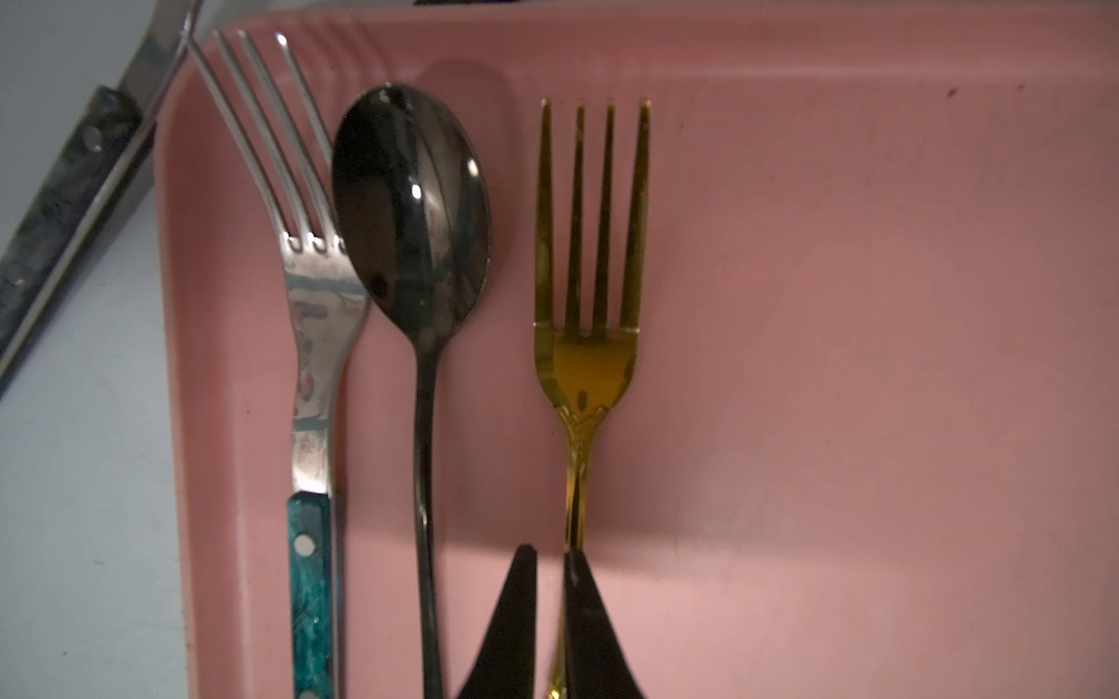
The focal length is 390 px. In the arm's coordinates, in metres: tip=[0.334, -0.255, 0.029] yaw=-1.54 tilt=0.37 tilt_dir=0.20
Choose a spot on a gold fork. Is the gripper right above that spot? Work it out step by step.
Gold fork: at (590, 363)
Spot straight below the gripper: (556, 527)
Offset right in the image ≈ 0.009 m
Offset up in the image ≈ 0.045 m
Image right, in the arm's axes = (cos(yaw), sin(yaw)) = (cos(-1.54), sin(-1.54)) = (0.031, -1.000)
Image up, in the arm's axes = (-sin(yaw), cos(yaw)) = (1.000, 0.031)
Move = offset right * image right + offset up * image up = 0.009 * (0.031, -1.000) + 0.045 * (1.000, 0.031) = (0.045, -0.008) m
Goal = tip + move = (0.334, -0.255) + (0.045, -0.008) = (0.379, -0.263) m
Distance to move = sqrt(0.045^2 + (-0.008)^2) = 0.046 m
Lined up (within 0.02 m)? 0.046 >= 0.02, so no
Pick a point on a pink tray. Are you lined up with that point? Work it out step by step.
Pink tray: at (848, 303)
Spot straight below the gripper: (556, 527)
Offset right in the image ≈ 0.072 m
Offset up in the image ≈ 0.058 m
Image right, in the arm's axes = (cos(yaw), sin(yaw)) = (cos(-1.54), sin(-1.54)) = (0.031, -1.000)
Image up, in the arm's axes = (-sin(yaw), cos(yaw)) = (1.000, 0.031)
Move = offset right * image right + offset up * image up = 0.072 * (0.031, -1.000) + 0.058 * (1.000, 0.031) = (0.060, -0.070) m
Goal = tip + move = (0.334, -0.255) + (0.060, -0.070) = (0.394, -0.325) m
Distance to move = sqrt(0.060^2 + (-0.070)^2) = 0.092 m
Lined up (within 0.02 m)? 0.092 >= 0.02, so no
